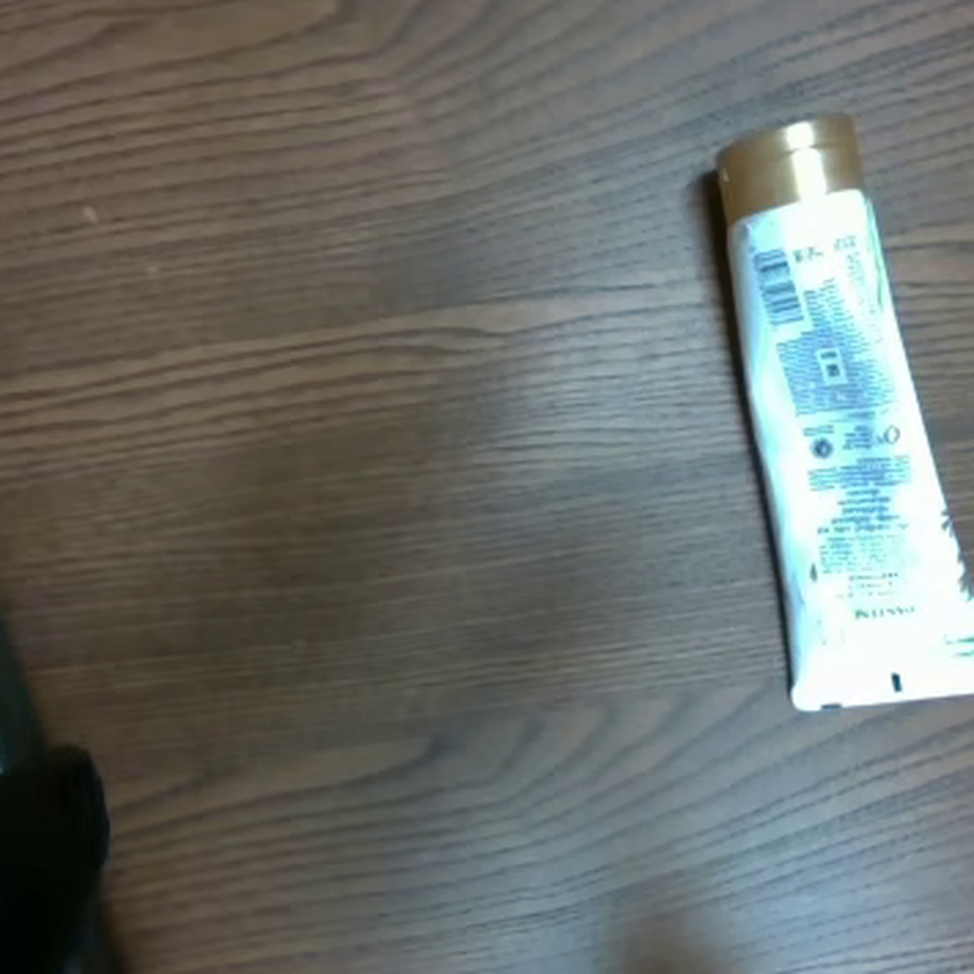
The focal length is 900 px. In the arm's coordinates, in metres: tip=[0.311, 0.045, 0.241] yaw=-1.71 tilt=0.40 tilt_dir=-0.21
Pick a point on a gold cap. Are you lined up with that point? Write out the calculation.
Gold cap: at (788, 163)
Spot straight below the gripper: (537, 533)
Offset right in the picture ≈ 0.082 m
Offset up in the picture ≈ 0.129 m
Picture right, in the arm's axes = (cos(yaw), sin(yaw)) = (cos(-1.71), sin(-1.71)) = (-0.139, -0.990)
Picture up, in the arm's axes = (-sin(yaw), cos(yaw)) = (0.990, -0.139)
Move = offset right · picture right + offset up · picture up = 0.082 · (-0.139, -0.990) + 0.129 · (0.990, -0.139) = (0.116, -0.099) m
Target = tip + move = (0.311, 0.045) + (0.116, -0.099) = (0.427, -0.054) m
Length of the move = √(0.116² + (-0.099)²) = 0.153 m
Lined up (within 0.02 m)? 0.153 ≥ 0.02, so no
